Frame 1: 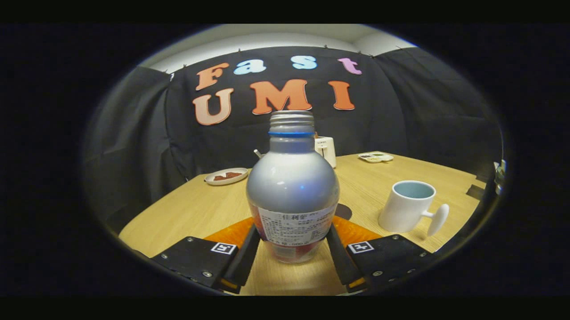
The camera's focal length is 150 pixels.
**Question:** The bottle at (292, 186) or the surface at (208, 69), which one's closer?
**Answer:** the bottle at (292, 186)

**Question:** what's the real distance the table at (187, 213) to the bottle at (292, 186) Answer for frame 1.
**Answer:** 0.347 metres

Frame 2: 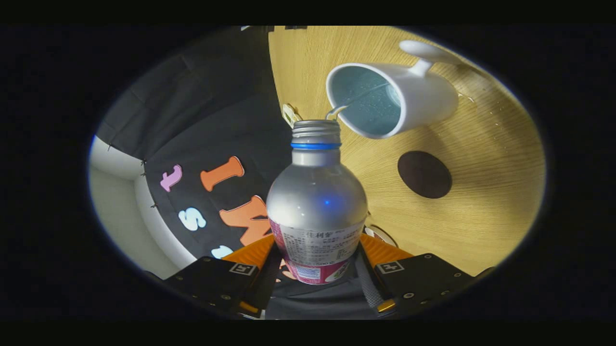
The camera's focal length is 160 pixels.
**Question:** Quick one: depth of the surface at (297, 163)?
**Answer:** 0.087 metres

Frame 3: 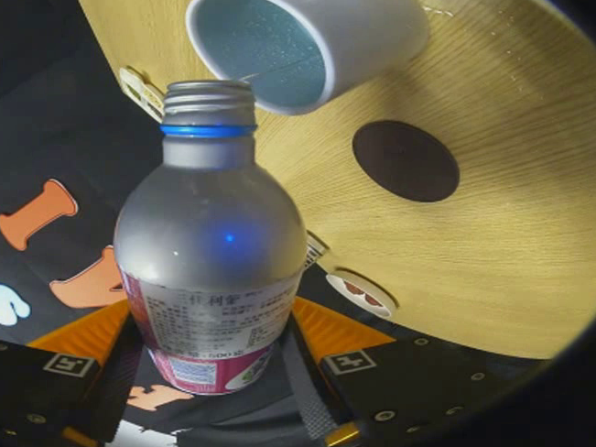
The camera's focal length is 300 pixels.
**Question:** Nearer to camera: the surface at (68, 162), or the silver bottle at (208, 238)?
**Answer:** the silver bottle at (208, 238)

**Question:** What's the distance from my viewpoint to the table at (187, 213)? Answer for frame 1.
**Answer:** 0.281 metres

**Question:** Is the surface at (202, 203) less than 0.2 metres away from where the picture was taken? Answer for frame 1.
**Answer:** no

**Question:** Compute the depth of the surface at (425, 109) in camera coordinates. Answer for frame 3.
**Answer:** 0.129 metres

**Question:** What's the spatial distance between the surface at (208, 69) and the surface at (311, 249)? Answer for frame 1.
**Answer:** 1.042 metres

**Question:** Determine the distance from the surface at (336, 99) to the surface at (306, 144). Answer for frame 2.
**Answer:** 0.051 metres

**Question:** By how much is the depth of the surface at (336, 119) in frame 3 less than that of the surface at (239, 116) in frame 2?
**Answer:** 0.426 metres

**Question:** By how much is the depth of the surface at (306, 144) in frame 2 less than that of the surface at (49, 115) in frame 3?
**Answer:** 0.380 metres

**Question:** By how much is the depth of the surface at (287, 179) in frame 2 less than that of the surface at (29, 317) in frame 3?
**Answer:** 0.397 metres

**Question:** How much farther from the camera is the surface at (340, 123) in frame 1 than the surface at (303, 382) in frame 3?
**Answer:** 0.600 metres

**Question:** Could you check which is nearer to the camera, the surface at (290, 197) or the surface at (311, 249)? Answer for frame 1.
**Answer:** the surface at (290, 197)

